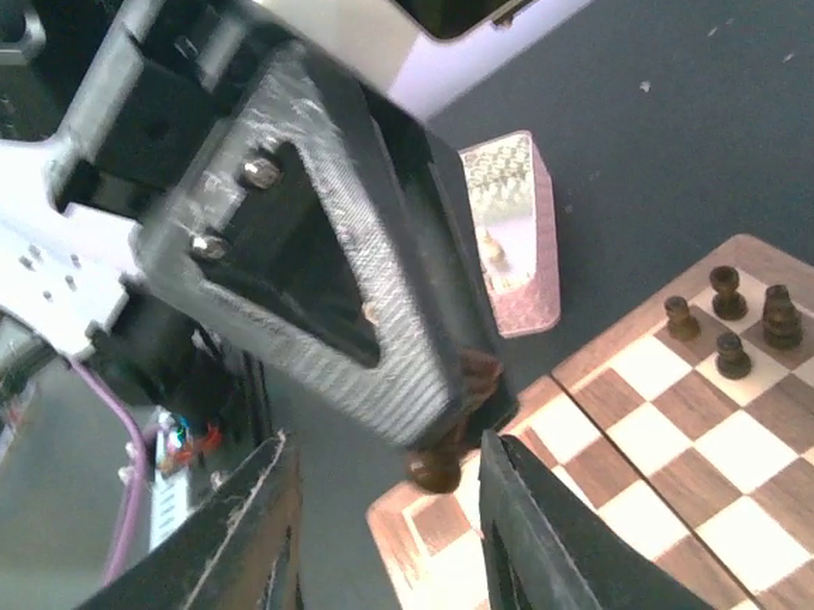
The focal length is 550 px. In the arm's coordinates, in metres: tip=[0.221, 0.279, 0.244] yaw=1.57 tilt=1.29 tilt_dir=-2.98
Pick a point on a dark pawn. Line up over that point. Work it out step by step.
Dark pawn: at (728, 306)
Where the gripper would land: (412, 484)
Offset right in the picture ≈ 0.097 m
Offset up in the picture ≈ 0.155 m
Picture right, in the arm's axes = (cos(yaw), sin(yaw)) = (cos(1.57), sin(1.57)) = (0.001, 1.000)
Picture up, in the arm's axes = (-sin(yaw), cos(yaw)) = (-1.000, 0.001)
Move = offset right × picture right + offset up × picture up = 0.097 × (0.001, 1.000) + 0.155 × (-1.000, 0.001) = (-0.155, 0.097) m
New position = tip + move = (0.221, 0.279) + (-0.155, 0.097) = (0.066, 0.376) m
Length of the move = √((-0.155)² + 0.097²) = 0.183 m
Lined up before the move (within 0.02 m)? 0.183 ≥ 0.02, so no
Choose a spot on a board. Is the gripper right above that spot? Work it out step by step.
Board: at (700, 465)
Where the gripper would land: (412, 484)
Offset right in the picture ≈ 0.052 m
Offset up in the picture ≈ 0.080 m
Picture right, in the arm's axes = (cos(yaw), sin(yaw)) = (cos(1.57), sin(1.57)) = (0.001, 1.000)
Picture up, in the arm's axes = (-sin(yaw), cos(yaw)) = (-1.000, 0.001)
Move = offset right × picture right + offset up × picture up = 0.052 × (0.001, 1.000) + 0.080 × (-1.000, 0.001) = (-0.080, 0.052) m
New position = tip + move = (0.221, 0.279) + (-0.080, 0.052) = (0.141, 0.331) m
Length of the move = √((-0.080)² + 0.052²) = 0.095 m
Lined up (within 0.02 m)? 0.095 ≥ 0.02, so no
